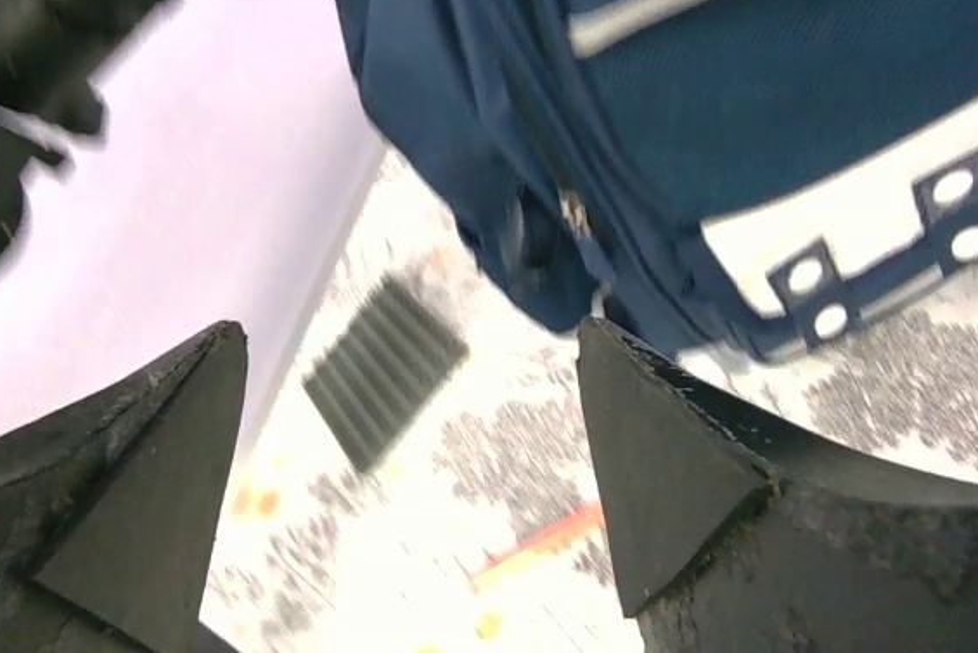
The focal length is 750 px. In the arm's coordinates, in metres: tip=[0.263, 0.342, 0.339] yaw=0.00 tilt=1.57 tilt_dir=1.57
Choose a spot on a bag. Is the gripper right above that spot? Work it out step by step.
Bag: at (743, 45)
Where the gripper would land: (865, 638)
Error right in the image ≈ 0.074 m (as if seen from straight overhead; perspective puts the point's pixel left of the landing spot)
Error up in the image ≈ 0.099 m
Image right, in the arm's axes = (cos(yaw), sin(yaw)) = (cos(0.00), sin(0.00)) = (1.000, 0.000)
Image up, in the arm's axes = (-sin(yaw), cos(yaw)) = (0.000, 1.000)
Move = error right · image right + error up · image up = 0.074 · (1.000, 0.000) + 0.099 · (0.000, 1.000) = (0.074, 0.099) m
New position = tip + move = (0.263, 0.342) + (0.074, 0.099) = (0.337, 0.441) m
Distance to move = √(0.074² + 0.099²) = 0.124 m
Lined up (within 0.02 m)? 0.124 ≥ 0.02, so no
